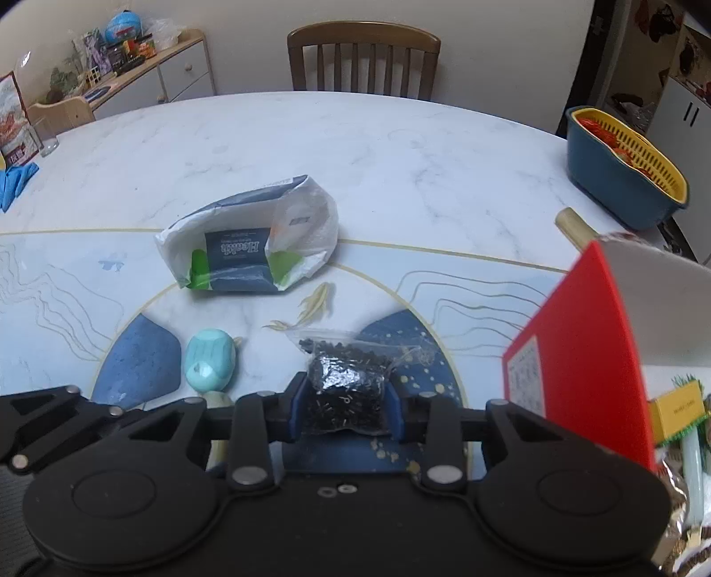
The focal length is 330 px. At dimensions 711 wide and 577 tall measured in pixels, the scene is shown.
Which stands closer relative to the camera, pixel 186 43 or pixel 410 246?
pixel 410 246

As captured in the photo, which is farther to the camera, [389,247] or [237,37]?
[237,37]

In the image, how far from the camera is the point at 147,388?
0.18m

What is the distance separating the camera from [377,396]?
12.8 cm

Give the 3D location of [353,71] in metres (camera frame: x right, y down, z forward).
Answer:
(0.019, -0.744, 0.877)

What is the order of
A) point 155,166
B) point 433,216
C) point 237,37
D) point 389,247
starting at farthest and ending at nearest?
1. point 237,37
2. point 155,166
3. point 433,216
4. point 389,247

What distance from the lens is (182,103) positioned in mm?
431

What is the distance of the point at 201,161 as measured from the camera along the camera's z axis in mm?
319

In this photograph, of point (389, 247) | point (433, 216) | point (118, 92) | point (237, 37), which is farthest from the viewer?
point (237, 37)

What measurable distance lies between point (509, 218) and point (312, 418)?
0.807 feet

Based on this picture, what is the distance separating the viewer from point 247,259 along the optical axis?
20.7 cm

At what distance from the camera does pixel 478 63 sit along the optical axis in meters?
0.82

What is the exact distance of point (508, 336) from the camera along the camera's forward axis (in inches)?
8.06

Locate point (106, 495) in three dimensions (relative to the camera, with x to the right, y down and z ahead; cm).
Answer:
(-4.4, 3.5, 4.0)

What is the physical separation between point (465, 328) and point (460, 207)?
12.4 centimetres

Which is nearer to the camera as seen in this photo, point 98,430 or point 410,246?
point 98,430

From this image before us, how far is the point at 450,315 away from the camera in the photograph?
0.21 m

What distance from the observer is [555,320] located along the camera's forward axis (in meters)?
0.13

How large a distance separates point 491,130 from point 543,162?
0.08 metres

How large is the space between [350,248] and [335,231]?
0.091ft

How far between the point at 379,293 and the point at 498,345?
0.09m

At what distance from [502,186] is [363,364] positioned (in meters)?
0.26

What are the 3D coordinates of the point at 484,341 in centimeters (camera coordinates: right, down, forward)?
(8.9, 2.5, 20.3)
